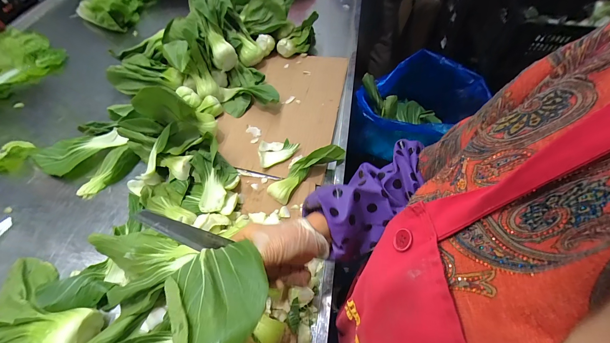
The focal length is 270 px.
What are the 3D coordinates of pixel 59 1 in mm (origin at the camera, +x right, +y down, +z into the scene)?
(-866, -601, 964)

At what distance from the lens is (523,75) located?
0.681ft

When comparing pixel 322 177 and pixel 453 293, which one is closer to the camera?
pixel 453 293

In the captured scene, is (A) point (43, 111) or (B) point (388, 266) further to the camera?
(A) point (43, 111)

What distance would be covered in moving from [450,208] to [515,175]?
47 mm

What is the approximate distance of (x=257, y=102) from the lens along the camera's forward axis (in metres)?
0.652

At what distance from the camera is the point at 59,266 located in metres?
0.471

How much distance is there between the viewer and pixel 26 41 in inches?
29.76

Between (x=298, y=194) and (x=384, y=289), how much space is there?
0.326 m

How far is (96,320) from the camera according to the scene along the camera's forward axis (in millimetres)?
401

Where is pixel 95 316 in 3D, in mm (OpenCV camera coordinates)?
(-308, 214, 401)

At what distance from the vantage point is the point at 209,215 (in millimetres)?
480

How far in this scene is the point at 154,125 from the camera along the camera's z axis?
1.831ft

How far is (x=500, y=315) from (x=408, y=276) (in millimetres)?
61

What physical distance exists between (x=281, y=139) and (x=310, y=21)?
371 mm

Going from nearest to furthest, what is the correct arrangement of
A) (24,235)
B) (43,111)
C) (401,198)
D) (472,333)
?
(472,333), (401,198), (24,235), (43,111)

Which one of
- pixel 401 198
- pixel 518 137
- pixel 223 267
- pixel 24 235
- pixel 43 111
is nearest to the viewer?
pixel 518 137

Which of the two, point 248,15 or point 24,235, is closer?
point 24,235

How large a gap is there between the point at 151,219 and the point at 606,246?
13.08 inches

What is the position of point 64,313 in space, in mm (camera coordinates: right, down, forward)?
(-345, 203, 391)

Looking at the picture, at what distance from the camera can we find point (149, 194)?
505 millimetres

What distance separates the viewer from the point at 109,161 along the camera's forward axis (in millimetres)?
570

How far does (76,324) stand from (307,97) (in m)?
0.600
